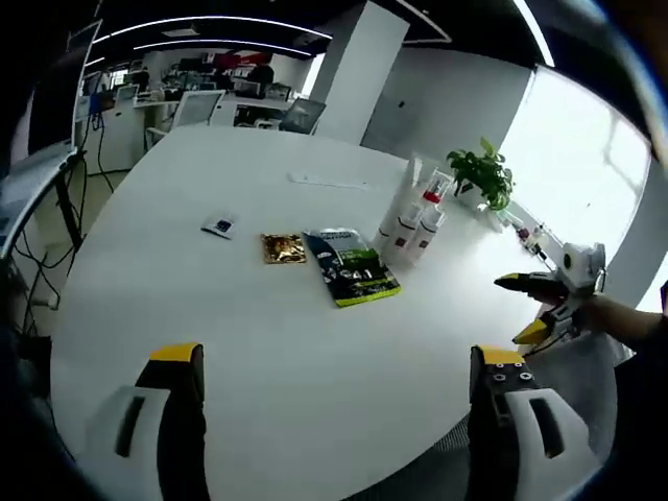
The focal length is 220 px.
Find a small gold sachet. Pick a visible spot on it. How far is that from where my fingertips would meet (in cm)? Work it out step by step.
Where the fingertips would meet: pixel (334, 335), depth ≈ 12.4 cm
Small gold sachet: pixel (282, 248), depth ≈ 32.4 cm
Ahead = object depth - fingertip depth = 32.4 - 12.4 = 20.0 cm
Right of the fingertips ≈ -8.1 cm
Down from the fingertips ≈ -5.2 cm
Straight-line distance = √(ahead² + right² + down²) = √(20.0² + (-8.1)² + (-5.2)²) = 22.2 cm
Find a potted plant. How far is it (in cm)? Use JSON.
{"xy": [483, 172], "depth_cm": 81.5}
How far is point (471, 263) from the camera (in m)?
0.494
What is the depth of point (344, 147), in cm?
98.9
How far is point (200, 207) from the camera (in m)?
0.335
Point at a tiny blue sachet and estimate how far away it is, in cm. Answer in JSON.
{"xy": [219, 227], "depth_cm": 31.2}
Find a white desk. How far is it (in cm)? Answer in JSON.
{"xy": [261, 344], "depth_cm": 20.4}
